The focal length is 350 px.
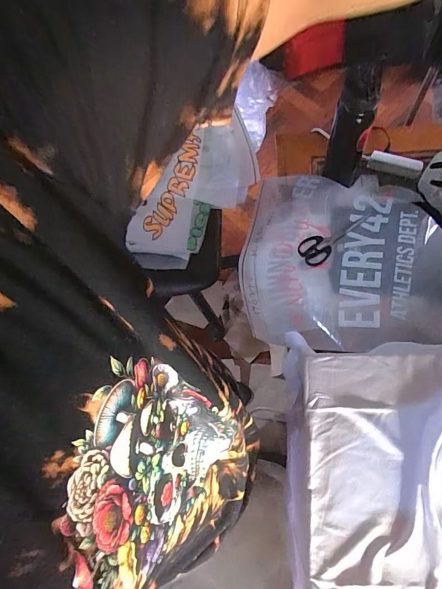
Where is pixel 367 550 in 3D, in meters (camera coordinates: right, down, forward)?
(0.186, 0.325, 0.373)

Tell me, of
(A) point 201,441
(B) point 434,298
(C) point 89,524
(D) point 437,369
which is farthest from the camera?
(B) point 434,298

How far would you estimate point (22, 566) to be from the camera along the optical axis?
15.7 cm

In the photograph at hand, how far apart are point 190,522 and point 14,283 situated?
0.857ft

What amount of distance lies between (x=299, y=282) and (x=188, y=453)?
542 mm

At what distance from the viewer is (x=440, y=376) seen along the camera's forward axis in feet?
1.392

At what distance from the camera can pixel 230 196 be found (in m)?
0.785

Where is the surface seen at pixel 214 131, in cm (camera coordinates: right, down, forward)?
(-0.3, -32.4, 78.1)

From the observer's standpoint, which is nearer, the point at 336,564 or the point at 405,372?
the point at 336,564

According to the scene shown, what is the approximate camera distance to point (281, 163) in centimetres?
101.6

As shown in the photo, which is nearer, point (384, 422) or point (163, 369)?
point (163, 369)

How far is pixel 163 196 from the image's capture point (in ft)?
2.554

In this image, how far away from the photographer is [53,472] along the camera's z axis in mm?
179

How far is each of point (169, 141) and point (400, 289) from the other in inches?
25.06

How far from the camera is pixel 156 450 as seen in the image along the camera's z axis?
249 mm

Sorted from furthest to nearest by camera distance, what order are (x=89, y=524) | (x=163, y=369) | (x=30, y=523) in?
(x=163, y=369)
(x=89, y=524)
(x=30, y=523)

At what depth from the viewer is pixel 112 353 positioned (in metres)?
0.215

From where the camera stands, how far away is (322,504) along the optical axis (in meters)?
0.402

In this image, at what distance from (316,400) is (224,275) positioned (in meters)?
1.016

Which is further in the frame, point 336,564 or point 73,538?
point 336,564

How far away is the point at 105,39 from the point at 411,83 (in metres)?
1.915

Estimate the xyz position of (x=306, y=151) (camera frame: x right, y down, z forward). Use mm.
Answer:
(231, -359, 944)

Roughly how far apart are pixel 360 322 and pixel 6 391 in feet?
2.168
